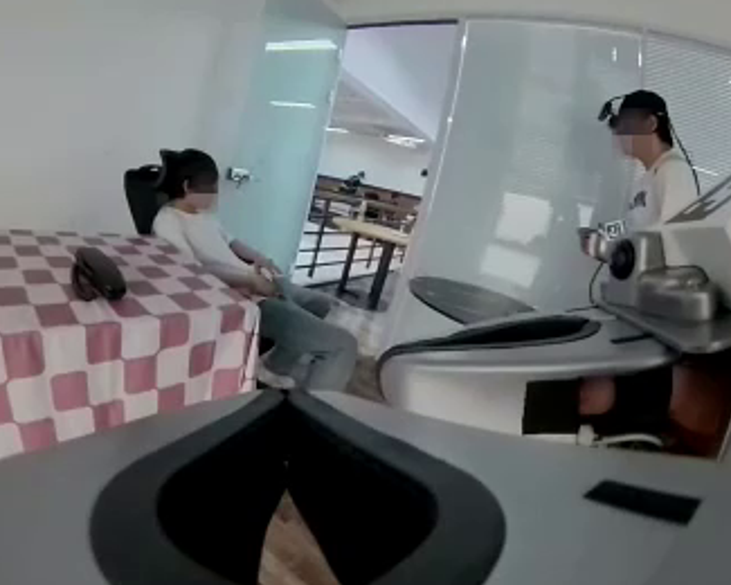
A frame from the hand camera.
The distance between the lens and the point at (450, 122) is 197.4 centimetres.
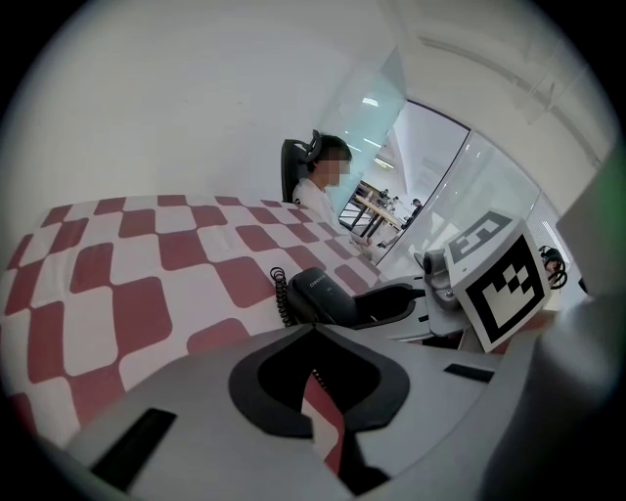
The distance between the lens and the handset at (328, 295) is 16.5 centimetres.
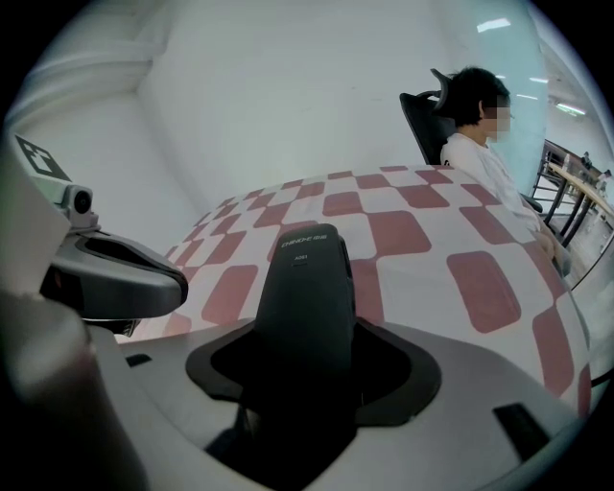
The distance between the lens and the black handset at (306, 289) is 9.6 centimetres.
